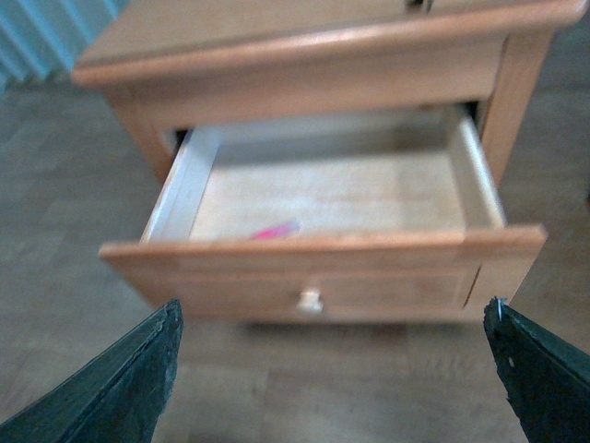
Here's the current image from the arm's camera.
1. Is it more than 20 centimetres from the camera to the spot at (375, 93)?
Yes
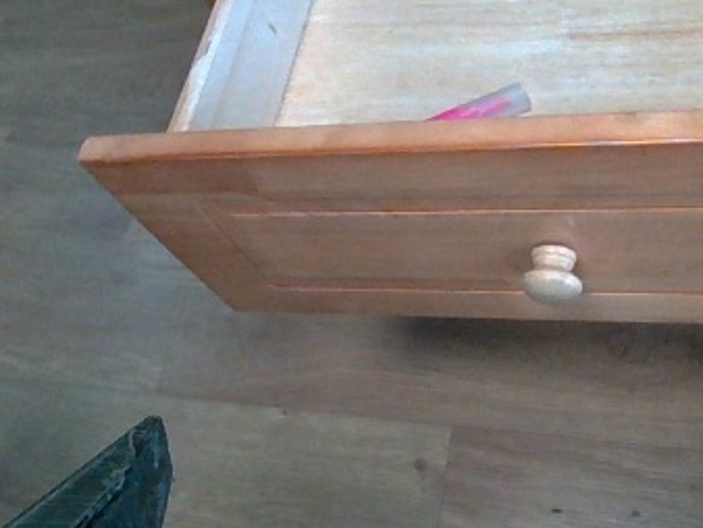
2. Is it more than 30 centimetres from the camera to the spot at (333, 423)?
Yes
